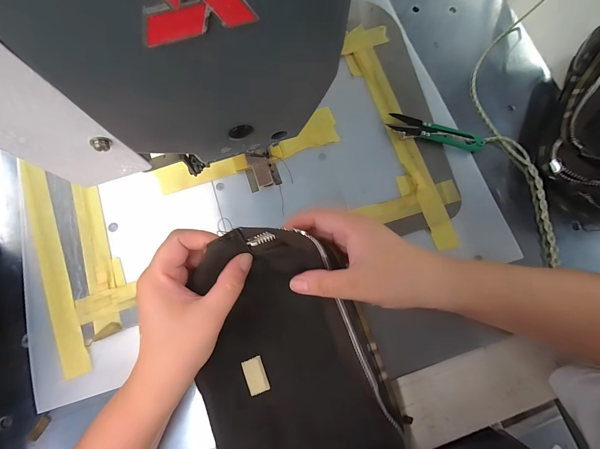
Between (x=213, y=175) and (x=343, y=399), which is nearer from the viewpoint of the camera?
(x=343, y=399)

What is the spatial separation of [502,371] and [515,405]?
3.2 centimetres

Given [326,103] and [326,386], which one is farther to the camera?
[326,103]

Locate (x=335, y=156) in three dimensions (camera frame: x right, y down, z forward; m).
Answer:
(0.039, -0.075, 0.294)

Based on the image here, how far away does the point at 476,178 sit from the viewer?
0.29 meters

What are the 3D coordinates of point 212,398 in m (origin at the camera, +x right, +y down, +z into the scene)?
(-0.078, 0.156, 0.238)

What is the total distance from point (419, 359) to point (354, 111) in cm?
35.0

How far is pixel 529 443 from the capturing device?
0.75 m

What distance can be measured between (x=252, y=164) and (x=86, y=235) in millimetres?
182

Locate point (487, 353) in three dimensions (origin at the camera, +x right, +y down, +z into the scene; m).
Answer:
(0.188, 0.129, 0.264)

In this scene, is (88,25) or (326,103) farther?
(326,103)

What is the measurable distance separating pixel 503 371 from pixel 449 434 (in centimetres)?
8.1

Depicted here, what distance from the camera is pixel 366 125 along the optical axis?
301 millimetres

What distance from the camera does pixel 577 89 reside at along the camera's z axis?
278 millimetres

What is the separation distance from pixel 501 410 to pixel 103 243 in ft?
1.40

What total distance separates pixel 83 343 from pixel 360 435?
26.3cm

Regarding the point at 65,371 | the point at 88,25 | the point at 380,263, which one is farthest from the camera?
the point at 65,371

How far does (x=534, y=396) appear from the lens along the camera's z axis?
26.1 cm

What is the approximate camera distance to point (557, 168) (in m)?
0.26

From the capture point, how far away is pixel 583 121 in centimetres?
25.0

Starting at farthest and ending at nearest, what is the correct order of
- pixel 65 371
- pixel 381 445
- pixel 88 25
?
1. pixel 65 371
2. pixel 381 445
3. pixel 88 25

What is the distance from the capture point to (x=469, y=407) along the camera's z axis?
0.839ft

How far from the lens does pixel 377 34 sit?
1.073 feet
